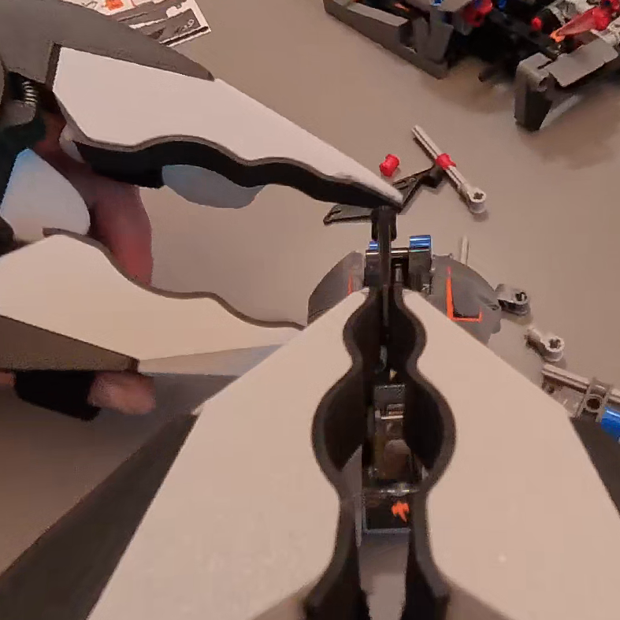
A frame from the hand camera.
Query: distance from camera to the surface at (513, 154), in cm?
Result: 29.8 centimetres
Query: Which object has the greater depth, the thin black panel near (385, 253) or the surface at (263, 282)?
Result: the surface at (263, 282)
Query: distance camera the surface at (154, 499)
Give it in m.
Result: 0.081 metres
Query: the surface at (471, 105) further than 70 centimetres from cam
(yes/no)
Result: no
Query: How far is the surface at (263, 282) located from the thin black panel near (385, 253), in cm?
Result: 13.4 centimetres
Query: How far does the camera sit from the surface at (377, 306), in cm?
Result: 12.6 centimetres
